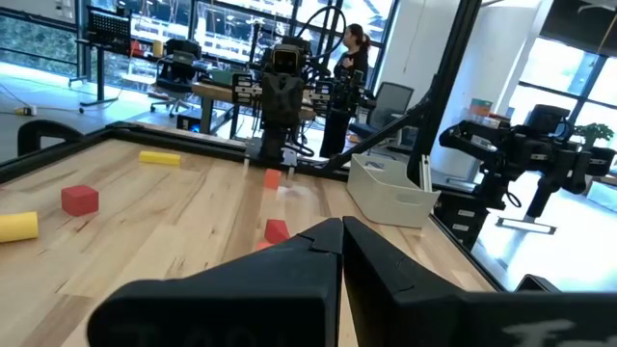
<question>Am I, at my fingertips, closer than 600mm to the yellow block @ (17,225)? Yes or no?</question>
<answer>yes</answer>
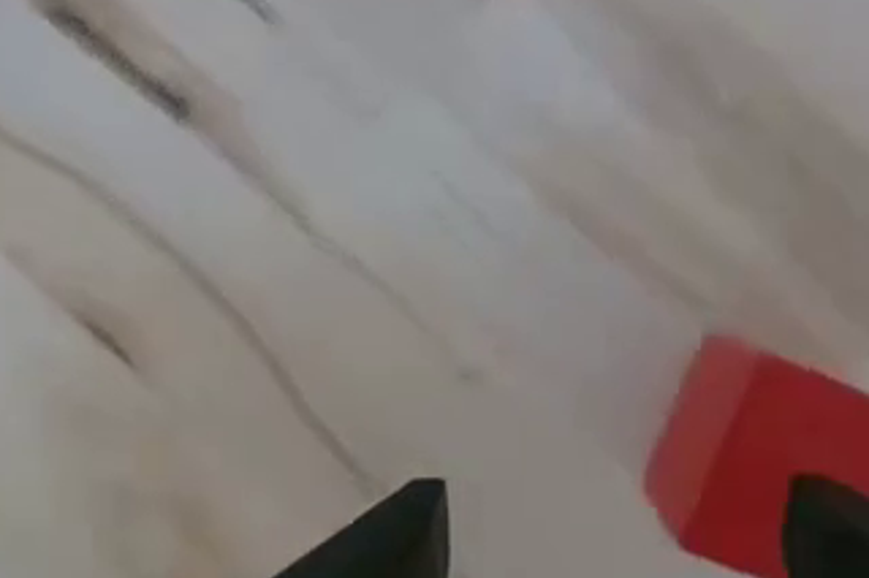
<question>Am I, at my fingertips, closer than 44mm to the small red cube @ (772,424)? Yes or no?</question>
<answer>yes</answer>
